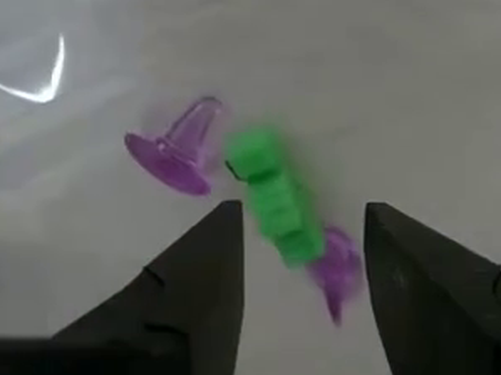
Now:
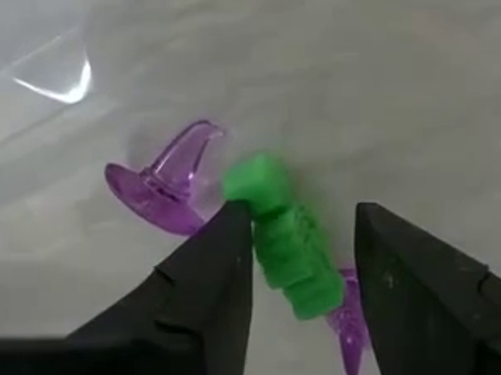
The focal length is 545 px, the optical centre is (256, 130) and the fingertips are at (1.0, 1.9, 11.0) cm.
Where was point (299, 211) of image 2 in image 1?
[289, 175]
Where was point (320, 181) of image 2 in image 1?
[308, 152]
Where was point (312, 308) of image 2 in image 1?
[298, 255]
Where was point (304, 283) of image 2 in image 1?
[292, 235]
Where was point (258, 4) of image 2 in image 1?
[259, 0]
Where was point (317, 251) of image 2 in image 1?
[304, 210]
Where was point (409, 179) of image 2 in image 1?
[384, 153]
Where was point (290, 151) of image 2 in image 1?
[282, 126]
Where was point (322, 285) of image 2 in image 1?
[308, 237]
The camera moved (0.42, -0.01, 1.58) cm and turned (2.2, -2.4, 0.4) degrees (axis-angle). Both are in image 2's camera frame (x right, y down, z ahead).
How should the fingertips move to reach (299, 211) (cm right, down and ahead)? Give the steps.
In image 1: (289, 175)
Lens distortion: small, but the parallax is too slight for a reliable depth
Estimated depth ≈ 11.2 cm
Right of the camera = (x - centre x) × depth / focal length = (299 - 256) × 11.2 / 545 = 0.9 cm
Down from the camera = (y - centre y) × depth / focal length = (211 - 130) × 11.2 / 545 = 1.7 cm
Offset = (right, down, depth) - fingertips = (0.9, 1.7, 11.2) - (1.0, 1.9, 11.0) = (-0.1, -0.2, 0.2) cm
Would closing now pinch that exact spot? yes
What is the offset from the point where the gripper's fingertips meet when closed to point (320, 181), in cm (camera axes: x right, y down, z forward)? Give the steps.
In image 1: (308, 152)
Lens distortion: small, but the parallax is too slight for a reliable depth
Estimated depth ≈ 11.4 cm
Right of the camera = (x - centre x) × depth / focal length = (320 - 256) × 11.4 / 545 = 1.3 cm
Down from the camera = (y - centre y) × depth / focal length = (181 - 130) × 11.4 / 545 = 1.1 cm
Offset = (right, down, depth) - fingertips = (1.3, 1.1, 11.4) - (1.0, 1.9, 11.0) = (0.3, -0.8, 0.4) cm
Would closing now pinch that exact spot? maybe
